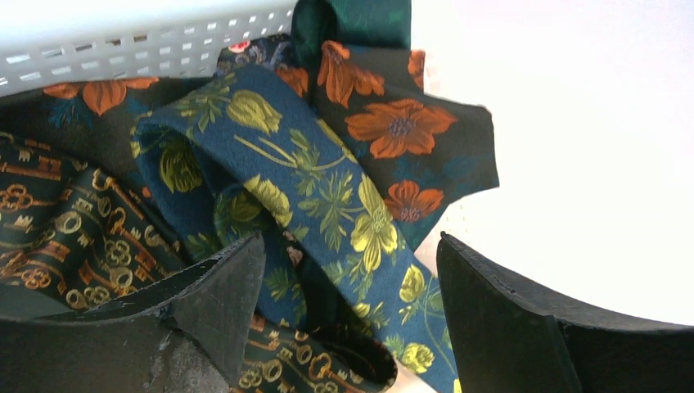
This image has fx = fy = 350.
Pixel (x=325, y=237) is how far from pixel (x=417, y=21) (metres)? Leave out the unit.
0.149

Checking: how far is pixel (x=547, y=343) from my camera right now (metres)? Leave out the unit.
0.066

Measure how far pixel (x=605, y=275) and pixel (x=80, y=296) are from each other. Report lengths in metres. Leave out the unit.
0.442

Tell me how far it is between pixel (x=547, y=343) and pixel (x=204, y=26). Report lengths in metres. Leave out the unit.
0.173

please estimate depth for pixel (x=325, y=237)
Report lengths in metres. Leave out the unit.
0.156

Along the viewing direction, how far away is pixel (x=204, y=26) (metres)? Leave out the unit.
0.158

How far is pixel (x=417, y=21) from me, looking through this camera (metres)? Leave out the unit.
0.216

